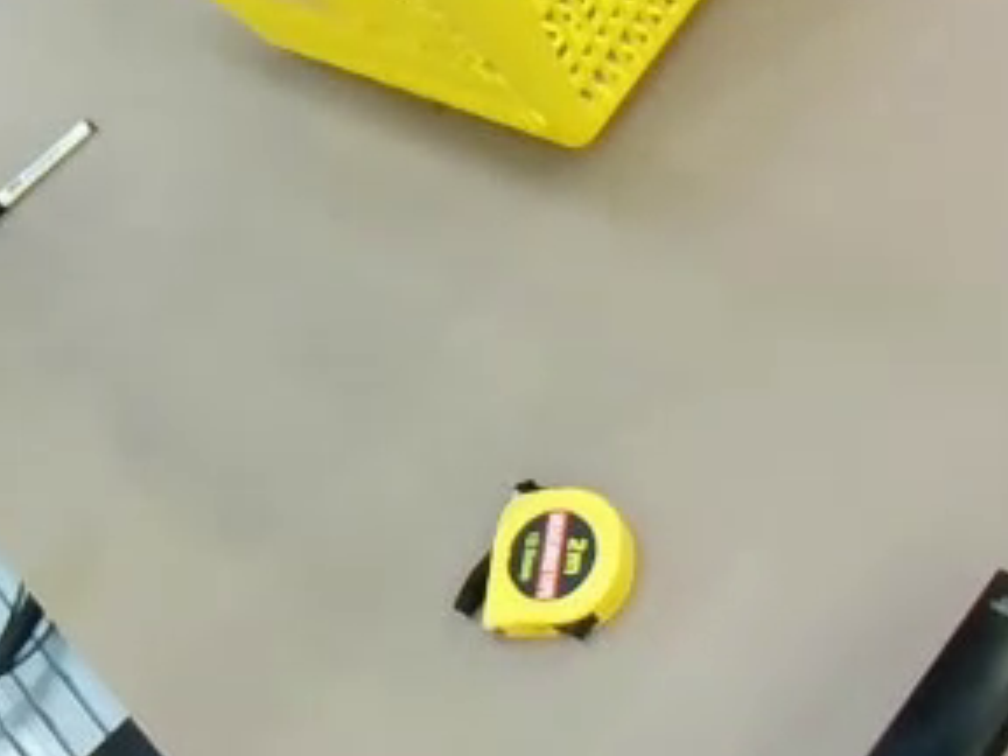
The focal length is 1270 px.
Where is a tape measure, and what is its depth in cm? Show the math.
Position in the image: (561, 568)
Edge pixels: (523, 634), (596, 495)
Size in the image = √((596 − 523)² + (634 − 495)²) = 157 px
True size ≈ 6.3 cm
Depth = focal length × true size / size in the image = 1270 × 6.3 / 157 = 51.0 cm
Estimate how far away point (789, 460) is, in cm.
49.1
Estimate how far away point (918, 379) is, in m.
0.48
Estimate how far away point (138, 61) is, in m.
0.88
